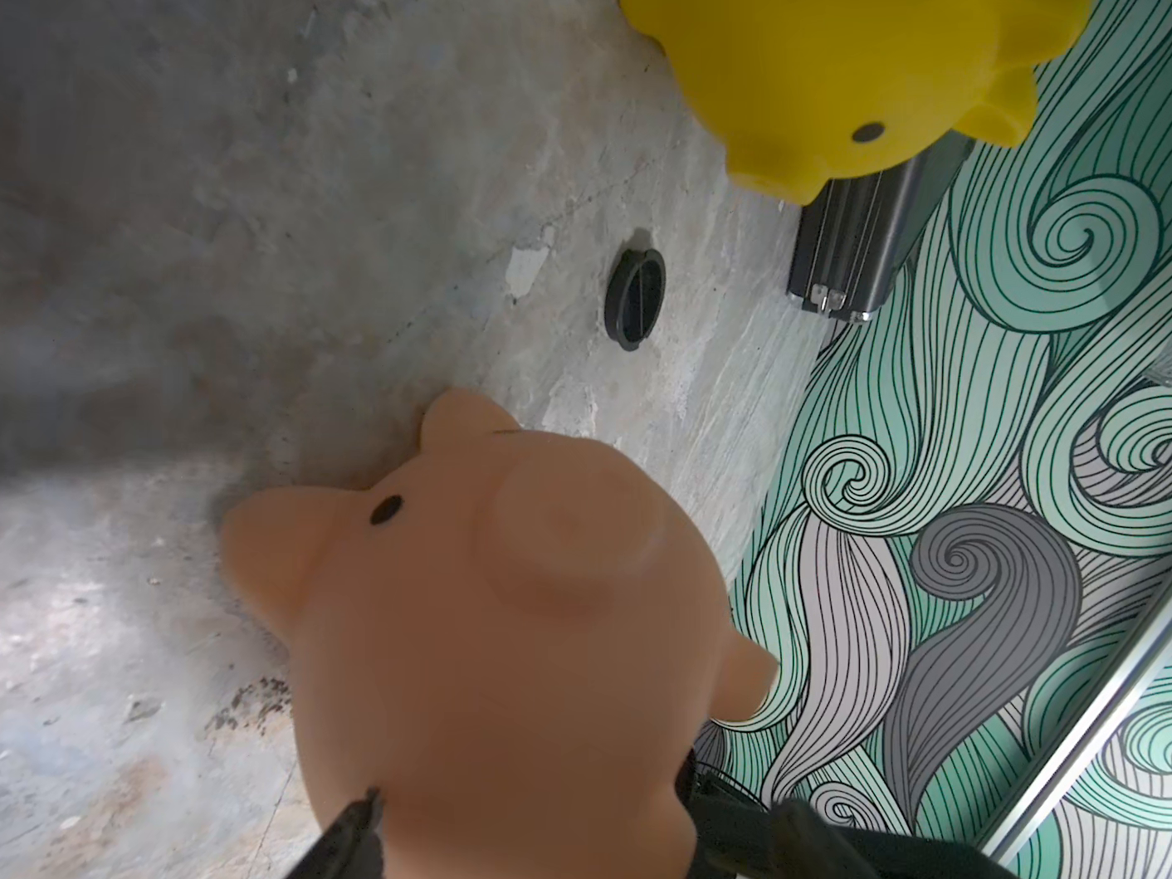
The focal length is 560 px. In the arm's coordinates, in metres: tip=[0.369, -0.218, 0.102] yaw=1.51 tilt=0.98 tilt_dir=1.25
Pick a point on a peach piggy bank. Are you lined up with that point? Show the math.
Peach piggy bank: pixel (496, 612)
Going straight down, the gripper lands at: (527, 780)
Gap right in the image ≈ 0.013 m (as if seen from straight overhead; perspective puts the point's pixel left of the landing spot)
Gap up in the image ≈ 0.021 m
Image right, in the arm's axes = (cos(yaw), sin(yaw)) = (cos(1.51), sin(1.51)) = (0.061, 0.998)
Image up, in the arm's axes = (-sin(yaw), cos(yaw)) = (-0.998, 0.061)
Move = gap right × image right + gap up × image up = 0.013 × (0.061, 0.998) + 0.021 × (-0.998, 0.061) = (-0.020, 0.014) m
Goal = tip + move = (0.369, -0.218) + (-0.020, 0.014) = (0.349, -0.204) m
Distance to move = √((-0.020)² + 0.014²) = 0.024 m
Lined up (within 0.02 m)? 0.024 ≥ 0.02, so no
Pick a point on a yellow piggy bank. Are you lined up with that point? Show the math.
Yellow piggy bank: pixel (828, 83)
Going straight down, the gripper lands at: (527, 780)
Gap right in the image ≈ 0.141 m
Gap up in the image ≈ 0.088 m
Image right, in the arm's axes = (cos(yaw), sin(yaw)) = (cos(1.51), sin(1.51)) = (0.061, 0.998)
Image up, in the arm's axes = (-sin(yaw), cos(yaw)) = (-0.998, 0.061)
Move = gap right × image right + gap up × image up = 0.141 × (0.061, 0.998) + 0.088 × (-0.998, 0.061) = (-0.079, 0.146) m
Goal = tip + move = (0.369, -0.218) + (-0.079, 0.146) = (0.290, -0.072) m
Distance to move = √((-0.079)² + 0.146²) = 0.166 m
Lined up (within 0.02 m)? 0.166 ≥ 0.02, so no
